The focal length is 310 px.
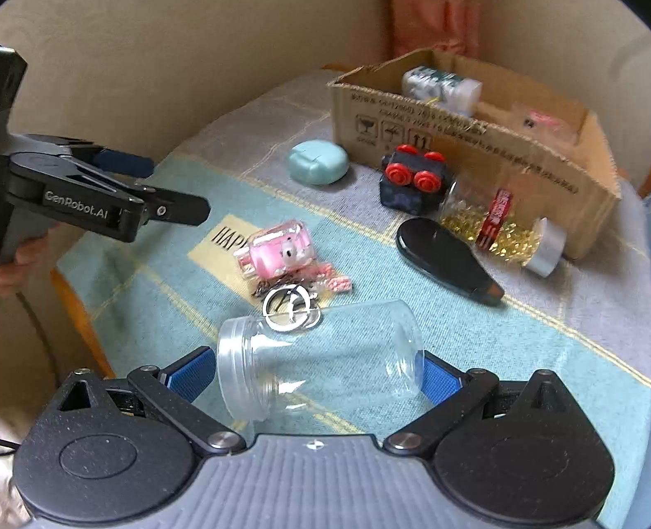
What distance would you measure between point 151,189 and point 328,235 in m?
0.134

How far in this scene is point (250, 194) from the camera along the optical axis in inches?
10.58

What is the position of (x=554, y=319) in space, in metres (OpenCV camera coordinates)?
(0.167, 0.037, 0.175)

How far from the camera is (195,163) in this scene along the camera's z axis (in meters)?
0.309

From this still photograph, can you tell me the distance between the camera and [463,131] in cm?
19.5

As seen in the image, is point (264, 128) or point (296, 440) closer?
point (296, 440)

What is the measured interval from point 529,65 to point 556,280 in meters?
0.964

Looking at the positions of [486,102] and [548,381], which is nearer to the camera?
[548,381]

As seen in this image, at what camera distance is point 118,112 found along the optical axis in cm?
30.0

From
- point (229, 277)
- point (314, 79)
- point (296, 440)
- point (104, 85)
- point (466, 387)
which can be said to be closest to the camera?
point (296, 440)

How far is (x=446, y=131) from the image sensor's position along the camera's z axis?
8.02 inches

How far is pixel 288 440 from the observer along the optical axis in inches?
2.20

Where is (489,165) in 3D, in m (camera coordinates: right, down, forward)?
(0.123, -0.075, 0.199)

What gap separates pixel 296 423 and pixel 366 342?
0.219 ft

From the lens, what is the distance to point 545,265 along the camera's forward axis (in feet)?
0.573

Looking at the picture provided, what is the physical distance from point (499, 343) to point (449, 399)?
12.7cm

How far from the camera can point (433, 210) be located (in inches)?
9.30

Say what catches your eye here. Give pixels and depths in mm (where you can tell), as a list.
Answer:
- pink keychain toy [280,251]: 197 mm
- clear plastic jar [321,360]
